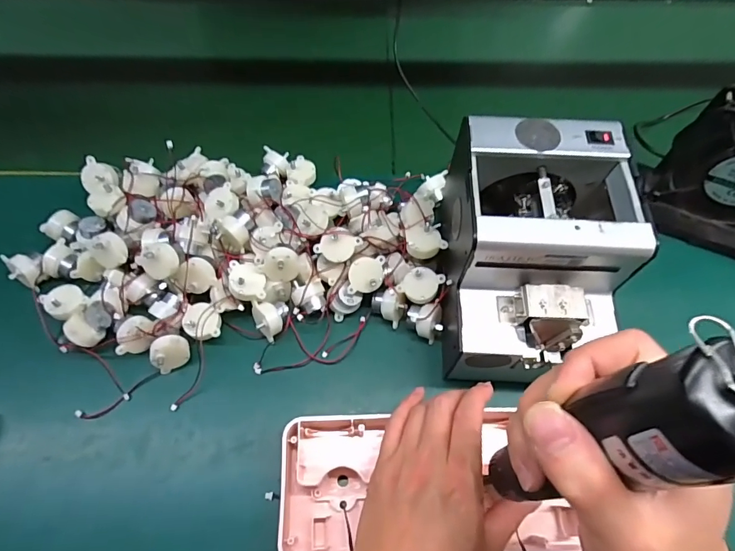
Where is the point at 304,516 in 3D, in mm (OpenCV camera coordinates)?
(-49, 189, 346)

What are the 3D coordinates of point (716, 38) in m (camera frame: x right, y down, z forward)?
(0.618, -0.419, 0.783)

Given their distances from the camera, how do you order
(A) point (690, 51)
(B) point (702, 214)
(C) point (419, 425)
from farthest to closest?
(A) point (690, 51)
(B) point (702, 214)
(C) point (419, 425)

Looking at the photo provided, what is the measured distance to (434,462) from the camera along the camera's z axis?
0.289 m

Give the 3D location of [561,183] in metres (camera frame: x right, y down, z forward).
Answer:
(0.163, -0.077, 0.371)

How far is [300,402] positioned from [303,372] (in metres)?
0.027

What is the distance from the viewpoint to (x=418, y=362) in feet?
1.352

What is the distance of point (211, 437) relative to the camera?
37.6cm

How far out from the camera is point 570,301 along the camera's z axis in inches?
12.85

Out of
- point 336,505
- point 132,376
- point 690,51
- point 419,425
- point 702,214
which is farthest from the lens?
point 690,51

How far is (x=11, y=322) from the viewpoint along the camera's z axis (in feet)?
1.465

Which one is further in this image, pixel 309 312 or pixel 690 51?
pixel 690 51

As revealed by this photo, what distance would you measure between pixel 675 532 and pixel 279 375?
309 millimetres

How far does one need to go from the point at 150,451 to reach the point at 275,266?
18.6 centimetres

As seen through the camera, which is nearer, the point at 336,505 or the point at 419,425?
the point at 419,425

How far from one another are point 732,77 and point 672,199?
0.908 ft

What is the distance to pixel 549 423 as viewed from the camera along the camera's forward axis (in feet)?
0.552

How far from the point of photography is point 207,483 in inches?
14.41

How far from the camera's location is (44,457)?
0.373 meters

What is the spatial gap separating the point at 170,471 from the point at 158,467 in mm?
10

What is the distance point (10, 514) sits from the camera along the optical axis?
0.380 metres

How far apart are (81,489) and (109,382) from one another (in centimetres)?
8.8

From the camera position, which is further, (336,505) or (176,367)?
(176,367)
